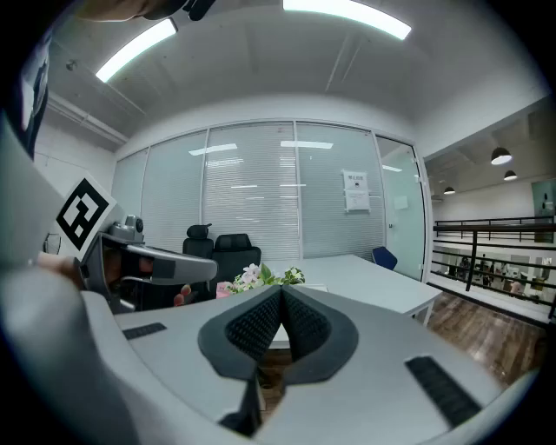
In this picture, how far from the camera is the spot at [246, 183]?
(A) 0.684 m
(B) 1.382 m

B

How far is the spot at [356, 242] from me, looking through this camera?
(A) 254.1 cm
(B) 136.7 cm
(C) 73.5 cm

B

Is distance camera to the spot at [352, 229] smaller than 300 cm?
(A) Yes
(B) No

A

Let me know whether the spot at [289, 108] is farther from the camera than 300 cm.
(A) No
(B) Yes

A

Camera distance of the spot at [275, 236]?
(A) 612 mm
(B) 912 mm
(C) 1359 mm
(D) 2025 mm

C

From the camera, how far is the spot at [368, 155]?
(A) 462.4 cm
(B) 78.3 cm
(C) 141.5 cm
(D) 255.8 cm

C

